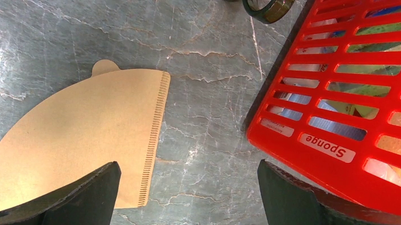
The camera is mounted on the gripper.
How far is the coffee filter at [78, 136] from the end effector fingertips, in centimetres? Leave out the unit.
8.2
